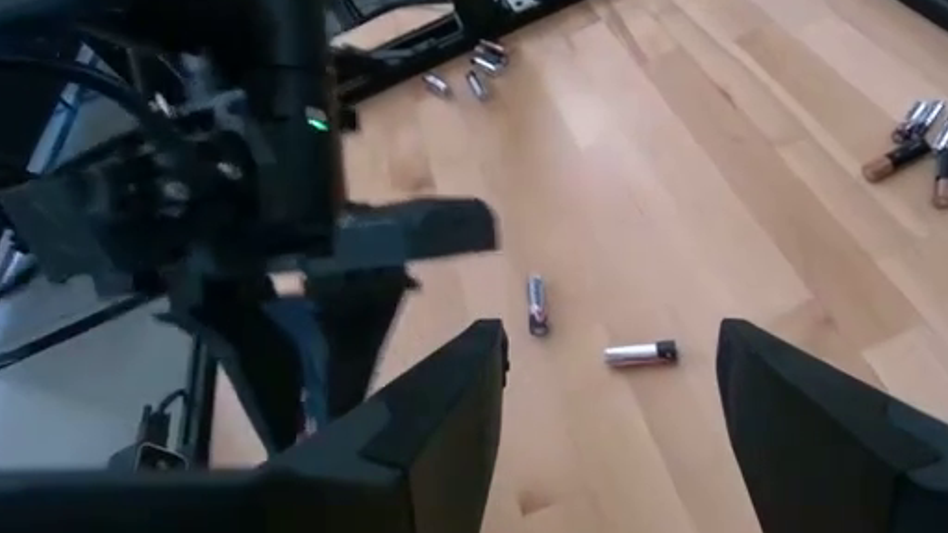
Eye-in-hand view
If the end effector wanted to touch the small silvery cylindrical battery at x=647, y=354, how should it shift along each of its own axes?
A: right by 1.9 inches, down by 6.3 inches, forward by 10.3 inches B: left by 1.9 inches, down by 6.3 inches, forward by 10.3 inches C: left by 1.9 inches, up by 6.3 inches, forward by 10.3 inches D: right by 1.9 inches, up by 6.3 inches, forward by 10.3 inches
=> A
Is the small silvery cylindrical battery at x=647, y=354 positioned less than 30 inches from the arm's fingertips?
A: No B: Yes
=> B
